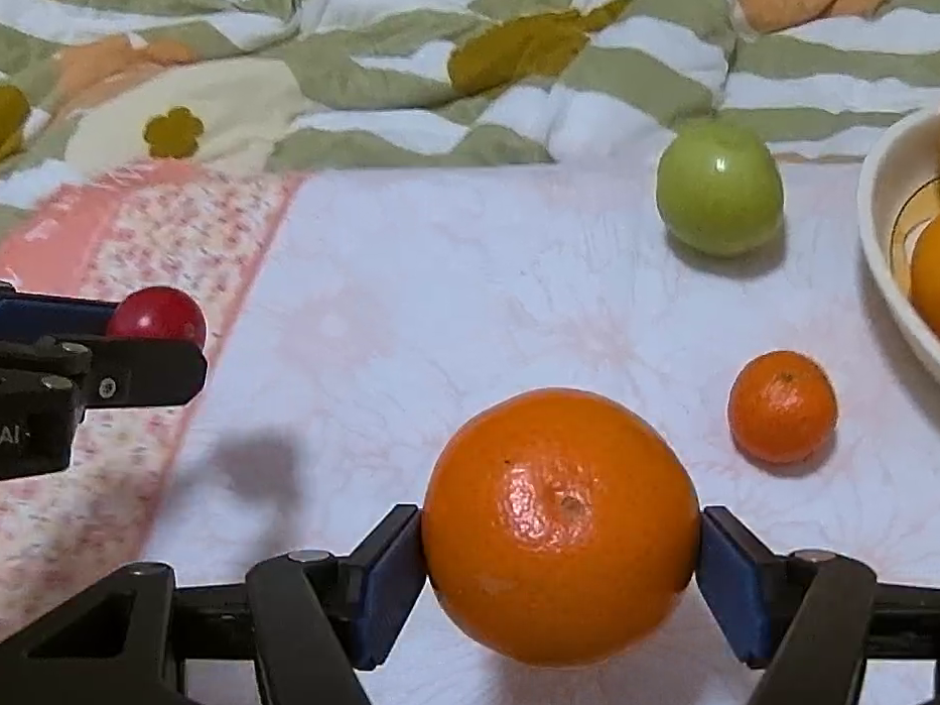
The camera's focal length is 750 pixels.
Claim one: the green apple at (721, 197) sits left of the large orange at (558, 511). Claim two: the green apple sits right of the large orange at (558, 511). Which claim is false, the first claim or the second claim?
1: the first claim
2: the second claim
1: the first claim
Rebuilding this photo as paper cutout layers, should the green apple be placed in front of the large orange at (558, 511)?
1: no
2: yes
1: no
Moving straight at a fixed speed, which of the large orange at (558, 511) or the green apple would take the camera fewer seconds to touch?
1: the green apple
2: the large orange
2: the large orange
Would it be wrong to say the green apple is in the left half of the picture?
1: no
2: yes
2: yes
